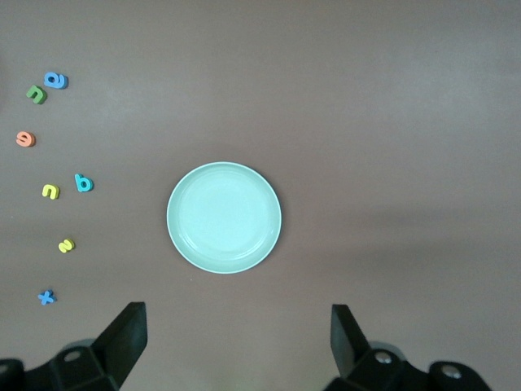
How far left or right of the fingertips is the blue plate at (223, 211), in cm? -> Left: 5.5 cm
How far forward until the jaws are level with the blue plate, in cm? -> 40.2 cm
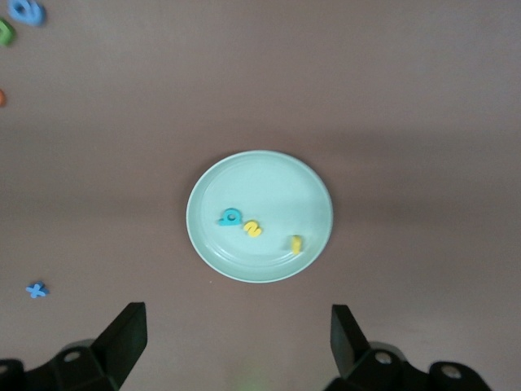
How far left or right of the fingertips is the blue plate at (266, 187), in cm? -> Right: 1.9 cm
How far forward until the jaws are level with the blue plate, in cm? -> 27.7 cm
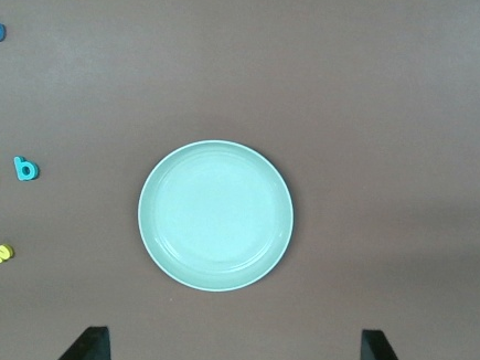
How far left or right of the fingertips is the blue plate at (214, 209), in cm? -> Left: 5.5 cm
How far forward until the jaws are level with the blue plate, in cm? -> 40.2 cm
